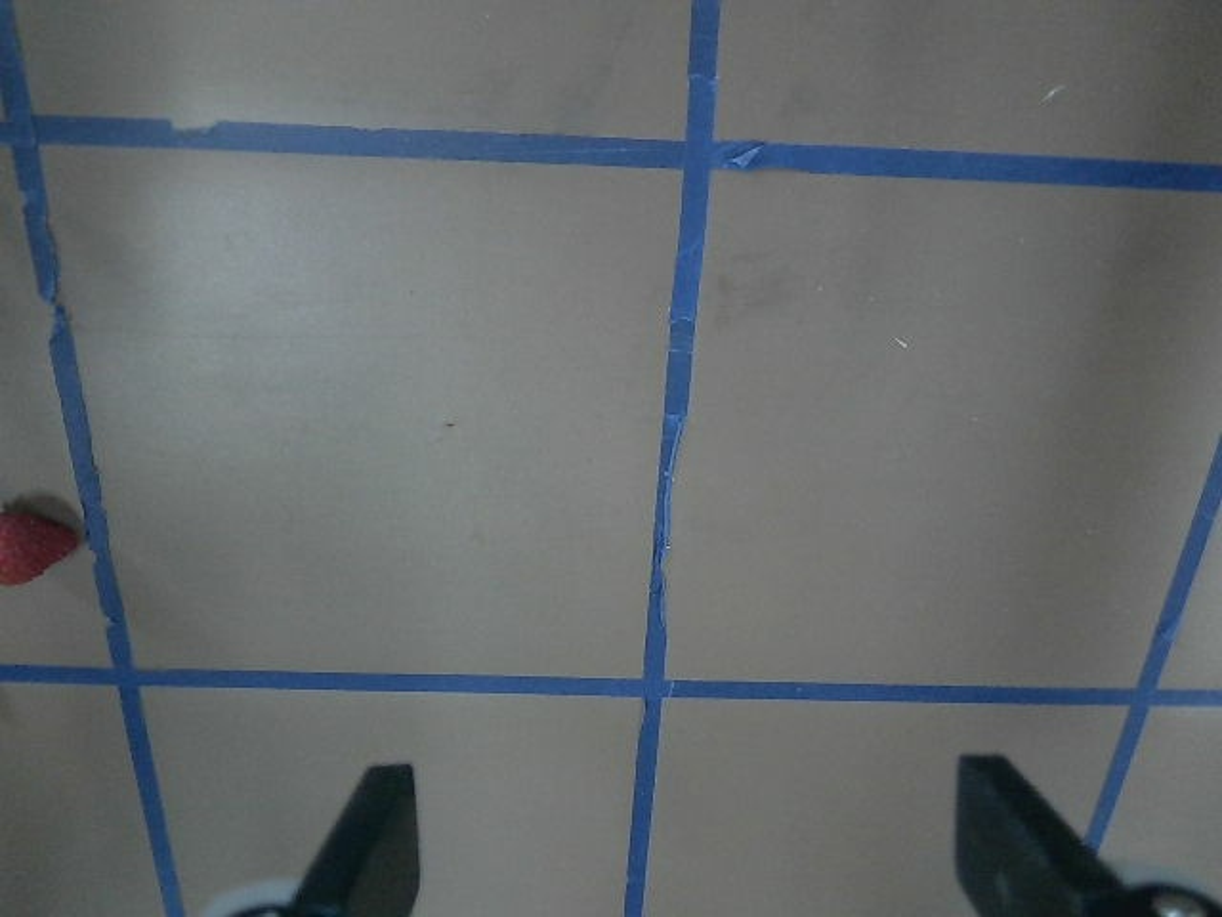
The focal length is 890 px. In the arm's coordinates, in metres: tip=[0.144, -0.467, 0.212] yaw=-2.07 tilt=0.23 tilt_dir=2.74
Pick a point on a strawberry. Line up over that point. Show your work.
Strawberry: pixel (35, 543)
Going straight down, the gripper lands at: (633, 430)
Offset right in the picture ≈ -0.242 m
Offset up in the picture ≈ -0.033 m
Picture right, in the arm's axes = (cos(yaw), sin(yaw)) = (cos(-2.07), sin(-2.07)) = (-0.479, -0.878)
Picture up, in the arm's axes = (-sin(yaw), cos(yaw)) = (0.878, -0.479)
Move = offset right × picture right + offset up × picture up = -0.242 × (-0.479, -0.878) + (-0.033) × (0.878, -0.479) = (0.087, 0.228) m
New position = tip + move = (0.144, -0.467) + (0.087, 0.228) = (0.231, -0.239) m
Distance to move = √(0.087² + 0.228²) = 0.244 m
Already lined up (within 0.02 m)? 0.244 ≥ 0.02, so no
